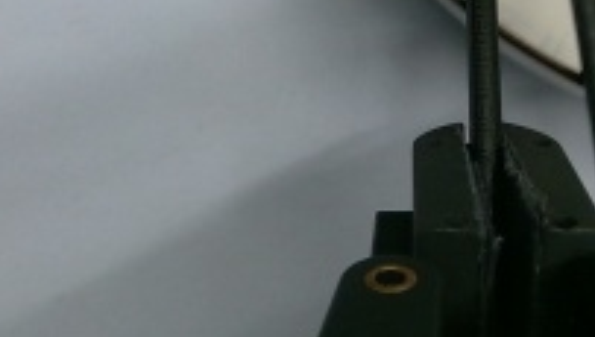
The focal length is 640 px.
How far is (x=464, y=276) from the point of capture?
73mm

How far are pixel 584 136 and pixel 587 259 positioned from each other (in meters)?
0.072

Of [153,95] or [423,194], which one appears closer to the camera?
[423,194]

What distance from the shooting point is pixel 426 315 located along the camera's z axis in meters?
0.063

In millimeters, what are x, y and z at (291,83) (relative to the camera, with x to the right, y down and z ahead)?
(-1, -19, 140)

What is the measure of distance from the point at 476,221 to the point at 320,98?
70mm

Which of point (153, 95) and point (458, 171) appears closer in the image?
point (458, 171)

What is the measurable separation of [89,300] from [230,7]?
0.068 metres

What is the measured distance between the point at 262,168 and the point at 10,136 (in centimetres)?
5.1

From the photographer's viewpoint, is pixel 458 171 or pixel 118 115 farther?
pixel 118 115

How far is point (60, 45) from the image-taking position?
0.147 m

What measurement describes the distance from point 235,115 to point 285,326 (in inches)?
1.77

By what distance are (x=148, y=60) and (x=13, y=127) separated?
1.15 inches

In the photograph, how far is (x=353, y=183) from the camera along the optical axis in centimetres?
13.2

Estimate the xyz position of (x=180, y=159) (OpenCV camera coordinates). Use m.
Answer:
(-0.023, -0.002, 0.136)

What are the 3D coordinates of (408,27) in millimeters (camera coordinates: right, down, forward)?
(26, -32, 143)

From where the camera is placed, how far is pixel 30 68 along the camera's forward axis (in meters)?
0.145

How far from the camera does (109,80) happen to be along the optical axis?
5.64 inches

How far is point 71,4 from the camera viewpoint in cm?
15.0

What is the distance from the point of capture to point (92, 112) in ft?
0.463

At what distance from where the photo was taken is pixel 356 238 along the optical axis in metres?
0.128
